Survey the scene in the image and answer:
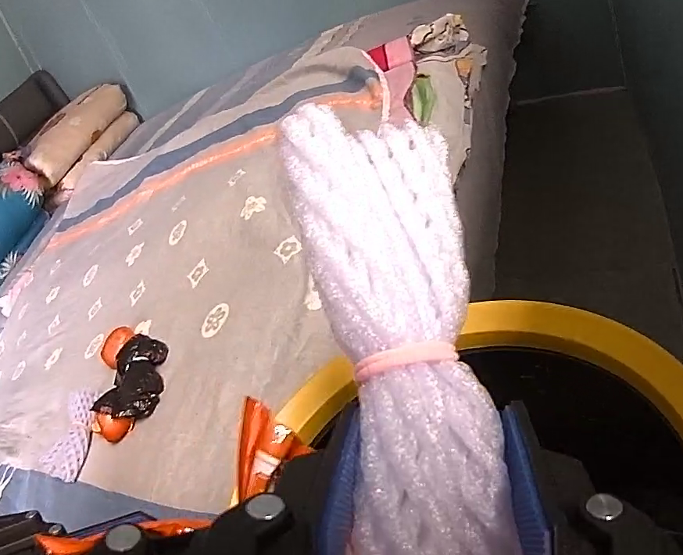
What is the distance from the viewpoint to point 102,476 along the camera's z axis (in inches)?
17.89

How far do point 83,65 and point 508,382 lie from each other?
2609 mm

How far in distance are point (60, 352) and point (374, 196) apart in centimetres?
82.9

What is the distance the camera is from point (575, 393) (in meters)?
0.252

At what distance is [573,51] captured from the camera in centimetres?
135.4

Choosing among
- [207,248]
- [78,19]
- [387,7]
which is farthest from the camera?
[78,19]

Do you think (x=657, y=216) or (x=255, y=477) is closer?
(x=255, y=477)

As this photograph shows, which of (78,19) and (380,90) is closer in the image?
(380,90)

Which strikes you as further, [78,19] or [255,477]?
[78,19]

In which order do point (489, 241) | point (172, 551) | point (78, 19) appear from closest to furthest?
point (172, 551) < point (489, 241) < point (78, 19)

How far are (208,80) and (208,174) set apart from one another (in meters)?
1.322

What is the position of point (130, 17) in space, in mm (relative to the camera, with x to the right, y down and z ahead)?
(-1009, -1153, 1799)

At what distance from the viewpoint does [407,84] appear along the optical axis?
737 millimetres

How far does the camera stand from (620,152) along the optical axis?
1.134 meters

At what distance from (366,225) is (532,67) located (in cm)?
164.9

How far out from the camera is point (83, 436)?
49.8 centimetres

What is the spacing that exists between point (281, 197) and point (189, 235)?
0.576 ft

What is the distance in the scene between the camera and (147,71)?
2.002 meters

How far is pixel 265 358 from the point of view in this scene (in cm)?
44.7

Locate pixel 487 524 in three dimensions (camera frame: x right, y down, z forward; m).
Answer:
(0.028, 0.051, 0.086)

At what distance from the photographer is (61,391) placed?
0.651 metres

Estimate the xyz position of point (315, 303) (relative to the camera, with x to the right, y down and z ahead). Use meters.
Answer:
(-0.024, 0.024, 0.445)
